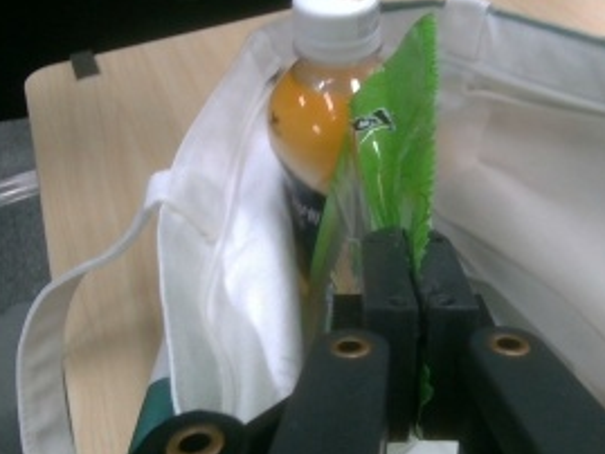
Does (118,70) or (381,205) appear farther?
(118,70)

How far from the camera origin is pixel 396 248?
9.5 centimetres

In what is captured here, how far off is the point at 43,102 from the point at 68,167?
9.8 cm

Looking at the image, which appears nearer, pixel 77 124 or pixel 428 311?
pixel 428 311

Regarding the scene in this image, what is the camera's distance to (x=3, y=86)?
1194 millimetres

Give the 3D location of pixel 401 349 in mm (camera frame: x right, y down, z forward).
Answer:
(16, 20, 76)

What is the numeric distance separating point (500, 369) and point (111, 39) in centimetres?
122.5

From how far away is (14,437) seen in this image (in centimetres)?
29.9

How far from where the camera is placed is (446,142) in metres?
0.296

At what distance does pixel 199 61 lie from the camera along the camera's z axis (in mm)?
465

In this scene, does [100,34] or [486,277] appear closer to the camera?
[486,277]

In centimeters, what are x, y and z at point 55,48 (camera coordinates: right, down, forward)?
(-52.9, -38.6, 112.5)

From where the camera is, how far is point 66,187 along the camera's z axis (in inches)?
14.41

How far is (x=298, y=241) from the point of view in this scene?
23.0cm

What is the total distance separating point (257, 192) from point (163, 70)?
0.873 feet

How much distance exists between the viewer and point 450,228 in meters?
0.286

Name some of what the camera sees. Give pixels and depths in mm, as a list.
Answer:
- tote bag [599, 210]: 240 mm
- green snack packet [392, 151]: 123 mm
- orange drink bottle [315, 122]: 179 mm

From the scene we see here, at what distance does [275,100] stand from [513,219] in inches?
6.65
